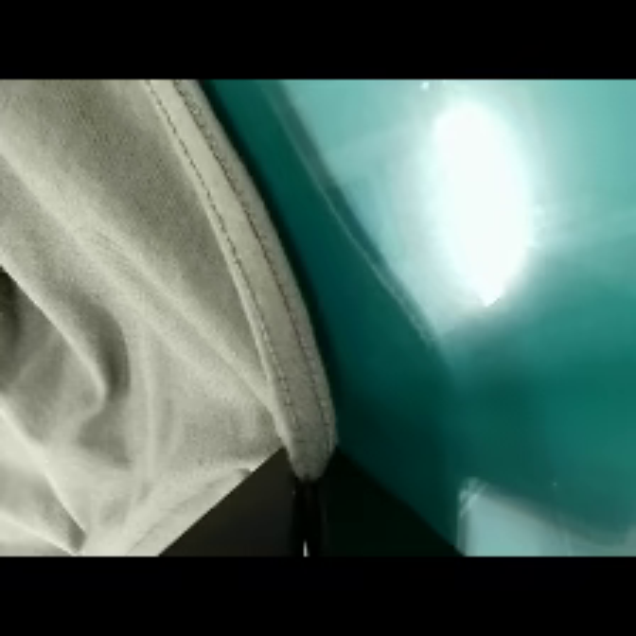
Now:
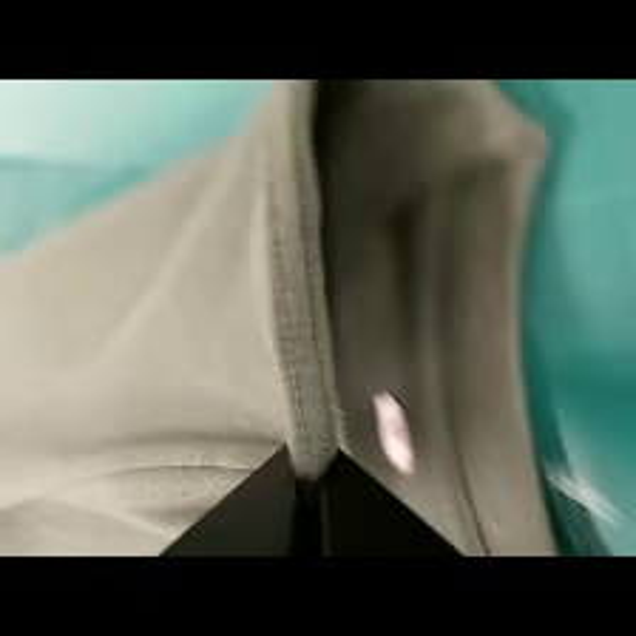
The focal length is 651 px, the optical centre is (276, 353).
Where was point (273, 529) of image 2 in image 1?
on the gripper
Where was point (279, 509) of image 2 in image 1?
on the gripper
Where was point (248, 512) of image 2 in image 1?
on the gripper
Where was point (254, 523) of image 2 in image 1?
on the gripper
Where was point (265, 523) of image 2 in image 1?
on the gripper
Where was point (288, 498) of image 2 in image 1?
on the gripper
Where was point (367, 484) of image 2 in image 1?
on the gripper
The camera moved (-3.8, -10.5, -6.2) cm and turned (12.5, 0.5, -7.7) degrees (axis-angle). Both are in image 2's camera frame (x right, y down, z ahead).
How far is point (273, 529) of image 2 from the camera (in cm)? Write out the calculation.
Match in image 1: it moves with the camera, so can't triangulate
Depth by eye ~ 11.5 cm
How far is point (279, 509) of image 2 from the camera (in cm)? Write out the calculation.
Match in image 1: it moves with the camera, so can't triangulate
Depth by eye ~ 12.3 cm
